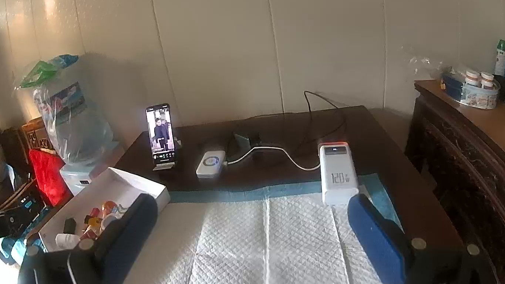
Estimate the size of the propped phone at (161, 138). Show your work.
Actual span ≈ 17.7 cm
Edges: (157, 104), (166, 168)
Apparent span = √((166 - 157)² + (168 - 104)²) = 65 px
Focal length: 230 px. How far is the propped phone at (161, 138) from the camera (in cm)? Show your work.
Depth = focal length × actual span / apparent span = 230 × 17.7 / 65 = 62.6 cm
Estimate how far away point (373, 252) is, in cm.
7.6
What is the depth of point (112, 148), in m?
0.833
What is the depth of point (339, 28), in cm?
65.7
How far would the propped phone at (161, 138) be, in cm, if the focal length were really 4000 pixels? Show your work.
Depth = focal length × actual span / apparent span = 4000 × 17.7 / 65 = 1089.2 cm
